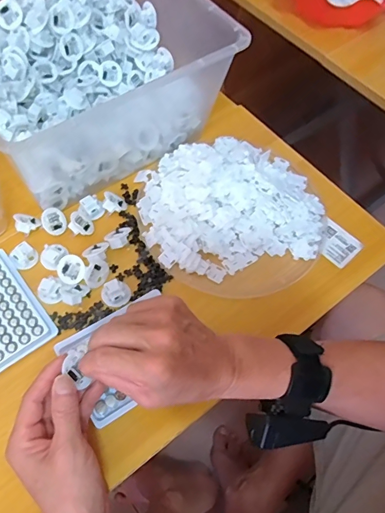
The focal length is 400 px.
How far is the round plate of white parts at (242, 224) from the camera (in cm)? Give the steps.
Endpoints: (139, 216), (327, 217)
Actual size ≈ 23.1 cm
Size in pixels = √((327 - 139)² + (217 - 216)²) = 188 px
Distance = focal length × actual size / size in pixels = 400 × 23.1 / 188 = 49.1 cm
